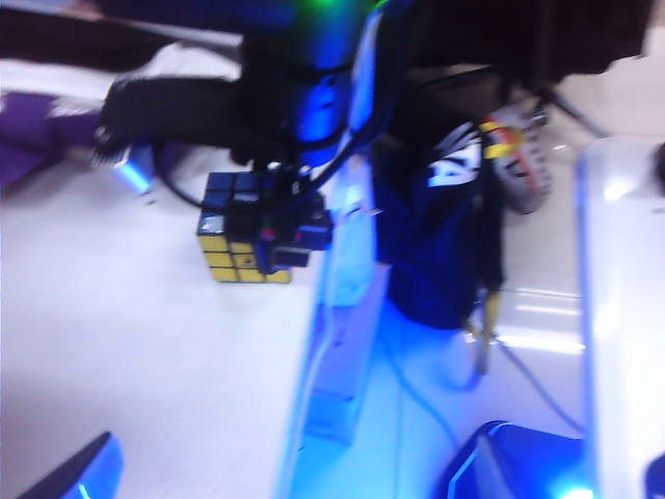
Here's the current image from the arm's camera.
Question: Looking at this photo, would you say the spot at (89,130) is nearer to the camera than the cube located at (217,244)? Write 1 for yes and 0 for no.
Answer: 0

Question: the spot at (419,279) further than 2 m from cam
Write 1 for yes and 0 for no.
Answer: 0

Question: Depth reading at the spot at (264,241)?
Answer: 0.29 m.

Question: For the spot at (584,24) and the spot at (601,309), which is farther from the camera?
Answer: The spot at (584,24).

Question: What's the camera depth reading for the spot at (186,387)?
Answer: 0.31 m.

Question: Estimate how far from the lens the spot at (82,78) is.
Answer: 0.39 m.

